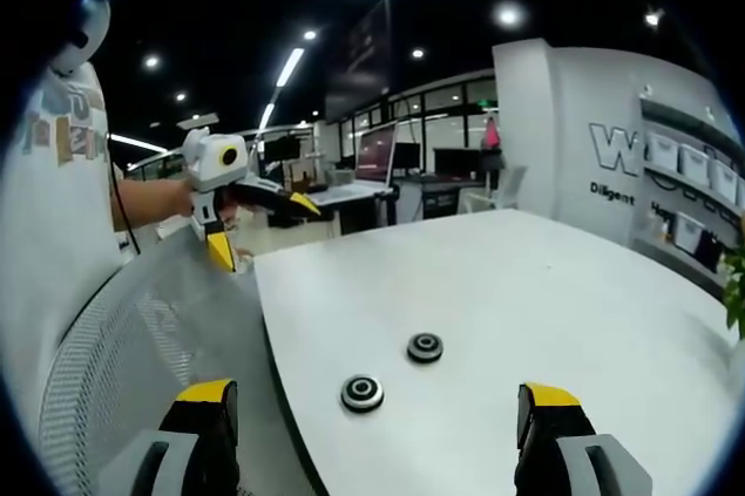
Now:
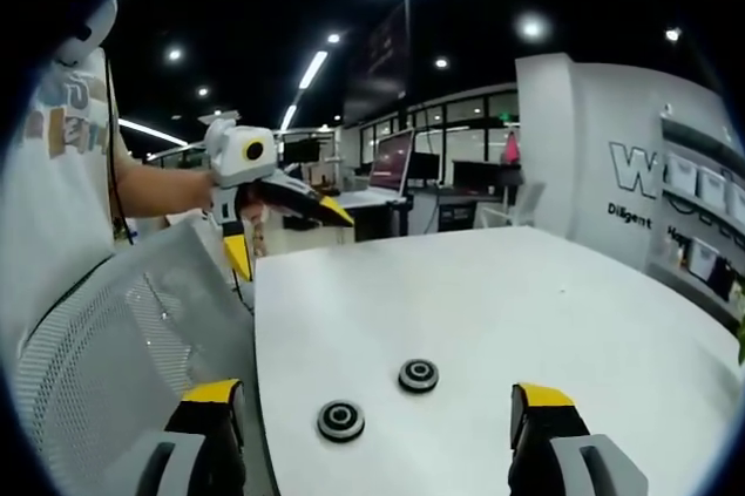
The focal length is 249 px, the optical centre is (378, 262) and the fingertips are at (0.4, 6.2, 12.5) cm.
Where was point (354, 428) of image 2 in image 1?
[375, 398]
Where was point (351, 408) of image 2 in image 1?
[371, 381]
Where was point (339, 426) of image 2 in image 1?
[362, 397]
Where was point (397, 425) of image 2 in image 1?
[409, 395]
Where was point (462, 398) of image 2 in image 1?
[466, 365]
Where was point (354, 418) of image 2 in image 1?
[375, 389]
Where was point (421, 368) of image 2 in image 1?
[427, 340]
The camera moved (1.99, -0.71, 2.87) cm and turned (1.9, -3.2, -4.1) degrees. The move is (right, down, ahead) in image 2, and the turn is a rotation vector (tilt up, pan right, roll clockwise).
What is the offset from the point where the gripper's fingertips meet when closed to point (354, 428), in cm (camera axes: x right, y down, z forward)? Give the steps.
In image 1: (375, 398)
Lens distortion: too large to triangulate
Estimated depth ~ 17.9 cm
Right of the camera ~ -2.0 cm
Down from the camera ~ 14.3 cm
Offset = (right, down, depth) - fingertips = (-2.0, 14.3, 17.9) - (0.4, 6.2, 12.5) = (-2.4, 8.1, 5.4) cm
If I closed now, would that point be between the fingertips? no
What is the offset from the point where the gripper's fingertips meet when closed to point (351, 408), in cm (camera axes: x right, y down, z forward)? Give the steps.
In image 1: (371, 381)
Lens distortion: too large to triangulate
Estimated depth ~ 19.8 cm
Right of the camera ~ -2.5 cm
Down from the camera ~ 13.4 cm
Offset = (right, down, depth) - fingertips = (-2.5, 13.4, 19.8) - (0.4, 6.2, 12.5) = (-2.9, 7.2, 7.3) cm
If I closed now, would that point be between the fingertips? no
